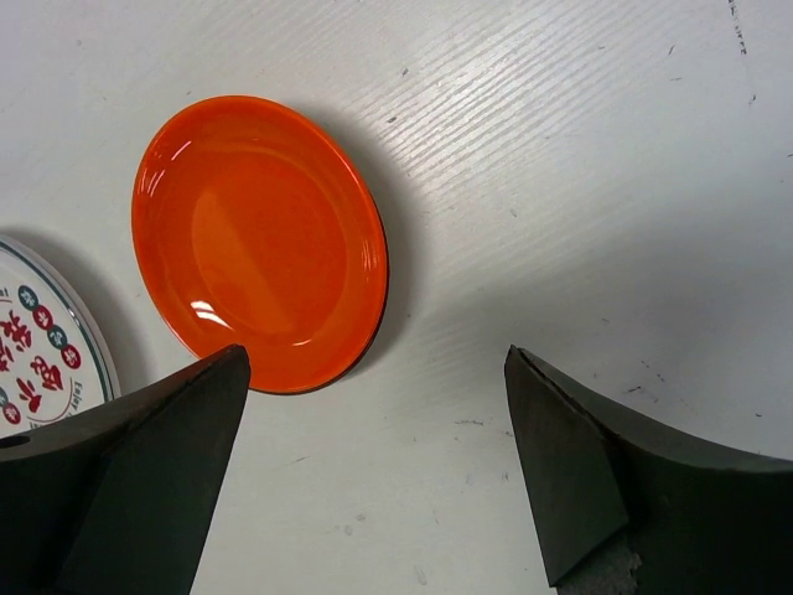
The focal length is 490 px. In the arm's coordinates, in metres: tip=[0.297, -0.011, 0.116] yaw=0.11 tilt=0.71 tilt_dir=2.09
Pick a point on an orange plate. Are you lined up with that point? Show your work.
Orange plate: pixel (257, 229)
Going straight down, the gripper lands at: (452, 290)
Offset right in the image ≈ -0.105 m
Offset up in the image ≈ 0.028 m
Image right, in the arm's axes = (cos(yaw), sin(yaw)) = (cos(0.11), sin(0.11)) = (0.994, 0.110)
Image up, in the arm's axes = (-sin(yaw), cos(yaw)) = (-0.110, 0.994)
Move = offset right * image right + offset up * image up = -0.105 * (0.994, 0.110) + 0.028 * (-0.110, 0.994) = (-0.107, 0.016) m
Target = tip + move = (0.297, -0.011) + (-0.107, 0.016) = (0.190, 0.005) m
Length of the move = sqrt((-0.107)^2 + 0.016^2) = 0.108 m
Lined up (within 0.02 m)? 0.108 >= 0.02, so no
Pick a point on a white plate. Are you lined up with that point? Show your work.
White plate: pixel (56, 365)
Going straight down, the gripper lands at: (452, 290)
Offset right in the image ≈ -0.279 m
Offset up in the image ≈ -0.072 m
Image right, in the arm's axes = (cos(yaw), sin(yaw)) = (cos(0.11), sin(0.11)) = (0.994, 0.110)
Image up, in the arm's axes = (-sin(yaw), cos(yaw)) = (-0.110, 0.994)
Move = offset right * image right + offset up * image up = -0.279 * (0.994, 0.110) + (-0.072) * (-0.110, 0.994) = (-0.269, -0.102) m
Target = tip + move = (0.297, -0.011) + (-0.269, -0.102) = (0.028, -0.113) m
Length of the move = sqrt((-0.269)^2 + (-0.102)^2) = 0.288 m
Lined up (within 0.02 m)? 0.288 >= 0.02, so no
